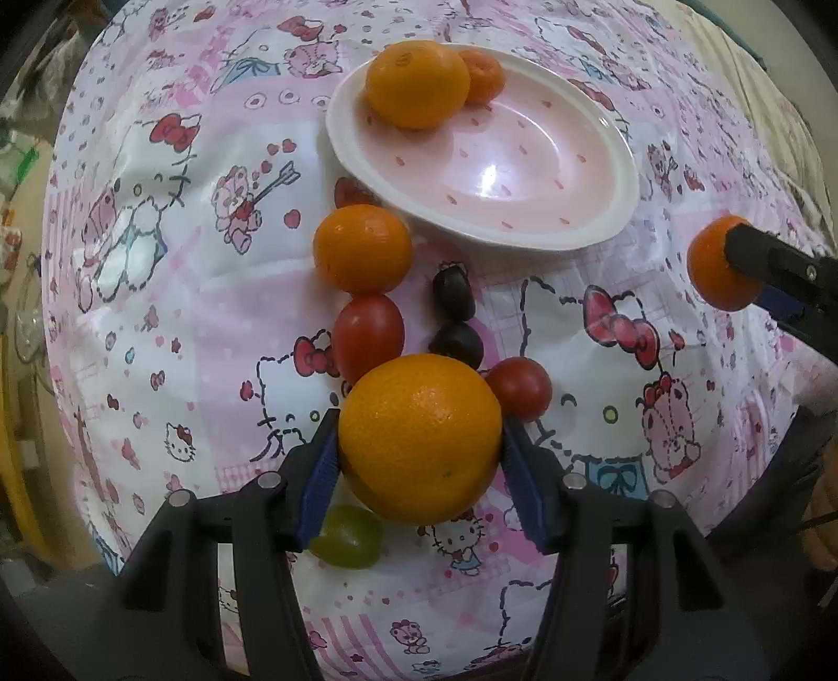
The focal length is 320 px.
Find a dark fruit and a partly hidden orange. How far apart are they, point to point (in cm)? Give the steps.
Dark fruit: pixel (458, 341), depth ≈ 13.7 cm
Partly hidden orange: pixel (417, 81), depth ≈ 13.4 cm
Gap across the image ≈ 14.1 cm
Depth gap = 13.7 - 13.4 = 0.3 cm
Straight-line distance = √(gap across the image² + depth gap²) = √(14.1² + 0.3²) = 14.1 cm
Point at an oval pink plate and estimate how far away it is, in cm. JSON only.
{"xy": [533, 168], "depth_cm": 18.0}
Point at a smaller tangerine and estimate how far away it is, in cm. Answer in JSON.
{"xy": [487, 74], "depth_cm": 16.2}
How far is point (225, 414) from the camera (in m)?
0.120
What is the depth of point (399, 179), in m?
0.161
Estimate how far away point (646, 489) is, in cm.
13.2
